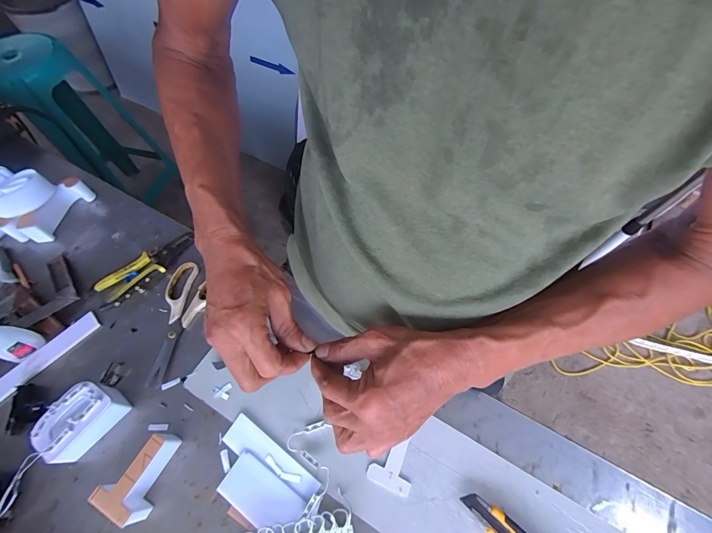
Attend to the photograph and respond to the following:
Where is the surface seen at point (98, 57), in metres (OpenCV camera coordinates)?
(-1.519, -1.230, 1.918)

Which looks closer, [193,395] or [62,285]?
[193,395]

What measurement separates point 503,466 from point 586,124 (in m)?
0.391

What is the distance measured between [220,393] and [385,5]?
1.486 feet

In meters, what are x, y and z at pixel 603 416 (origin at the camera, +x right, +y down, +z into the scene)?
(0.823, 0.500, 1.082)

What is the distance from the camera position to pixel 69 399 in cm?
39.6

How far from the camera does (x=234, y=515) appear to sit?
37.5 cm

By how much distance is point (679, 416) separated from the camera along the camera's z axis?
1.088 metres

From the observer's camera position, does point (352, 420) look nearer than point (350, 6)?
No

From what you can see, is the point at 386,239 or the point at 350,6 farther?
the point at 386,239

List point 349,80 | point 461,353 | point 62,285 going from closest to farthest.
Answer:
1. point 349,80
2. point 461,353
3. point 62,285

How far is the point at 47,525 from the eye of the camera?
0.377 m

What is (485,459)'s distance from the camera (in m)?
0.396

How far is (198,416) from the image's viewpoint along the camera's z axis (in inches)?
16.90

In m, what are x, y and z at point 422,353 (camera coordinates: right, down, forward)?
(0.050, 0.065, 0.244)

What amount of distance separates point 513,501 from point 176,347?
1.564ft

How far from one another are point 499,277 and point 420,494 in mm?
284

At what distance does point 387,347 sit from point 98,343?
470 millimetres

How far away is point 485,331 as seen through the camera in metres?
0.253

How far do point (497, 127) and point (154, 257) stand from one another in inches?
21.76

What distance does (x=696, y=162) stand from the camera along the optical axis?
0.158 m

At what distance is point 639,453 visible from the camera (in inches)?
40.36

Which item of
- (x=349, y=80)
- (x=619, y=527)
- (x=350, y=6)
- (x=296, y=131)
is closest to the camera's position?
(x=350, y=6)
